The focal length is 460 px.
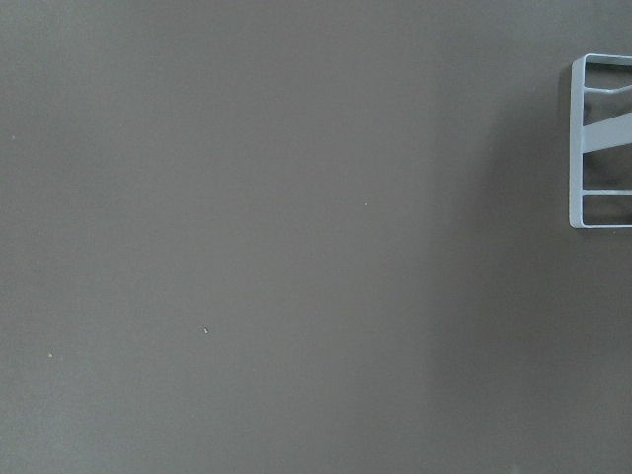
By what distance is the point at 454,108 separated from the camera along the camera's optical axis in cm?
35.0

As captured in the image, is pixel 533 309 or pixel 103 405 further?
pixel 533 309

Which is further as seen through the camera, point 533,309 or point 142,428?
point 533,309

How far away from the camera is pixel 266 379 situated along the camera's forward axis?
341 mm

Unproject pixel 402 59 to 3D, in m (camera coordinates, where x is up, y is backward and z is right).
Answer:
(0.135, -0.345, 0.065)

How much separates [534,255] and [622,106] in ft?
0.458

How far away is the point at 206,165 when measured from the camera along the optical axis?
1.094 feet

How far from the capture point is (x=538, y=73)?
14.02 inches

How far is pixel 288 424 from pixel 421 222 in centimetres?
18.2

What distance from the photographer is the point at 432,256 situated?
35.1 cm

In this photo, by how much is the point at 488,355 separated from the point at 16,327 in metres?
0.349

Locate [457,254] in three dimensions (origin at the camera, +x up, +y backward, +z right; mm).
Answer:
(-12, -353, 109)

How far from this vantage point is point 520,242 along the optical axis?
1.174ft

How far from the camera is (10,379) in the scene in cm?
32.3

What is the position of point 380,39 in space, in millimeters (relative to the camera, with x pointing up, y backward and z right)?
(149, -343, 48)

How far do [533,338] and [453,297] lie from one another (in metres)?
0.073

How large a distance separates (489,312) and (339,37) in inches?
9.40

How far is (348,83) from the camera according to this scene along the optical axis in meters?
0.342

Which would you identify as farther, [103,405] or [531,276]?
[531,276]

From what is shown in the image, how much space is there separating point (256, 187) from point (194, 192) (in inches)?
1.77

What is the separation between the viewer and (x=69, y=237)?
0.325 meters
